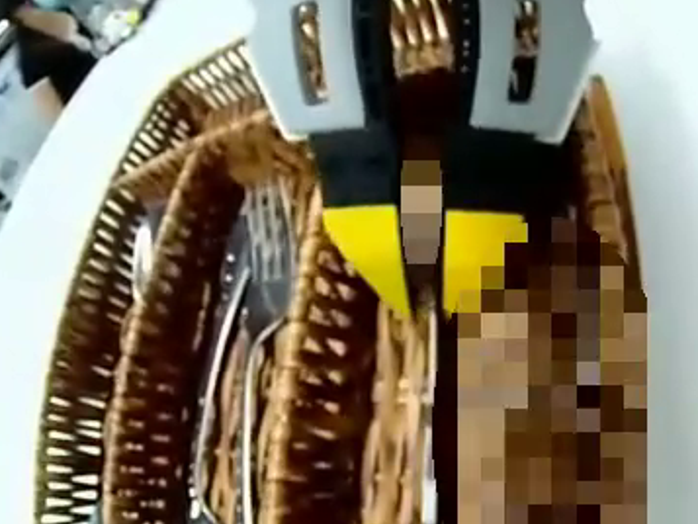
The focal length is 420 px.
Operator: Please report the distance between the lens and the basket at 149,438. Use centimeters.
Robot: 15.1 centimeters
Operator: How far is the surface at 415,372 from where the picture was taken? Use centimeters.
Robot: 13.7 centimeters
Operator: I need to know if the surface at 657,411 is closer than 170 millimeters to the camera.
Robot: yes
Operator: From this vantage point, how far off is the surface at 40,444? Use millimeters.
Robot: 164 millimeters
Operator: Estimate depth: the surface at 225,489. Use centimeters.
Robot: 14.8 centimeters
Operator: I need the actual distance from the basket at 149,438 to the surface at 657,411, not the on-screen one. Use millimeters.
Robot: 197 millimeters
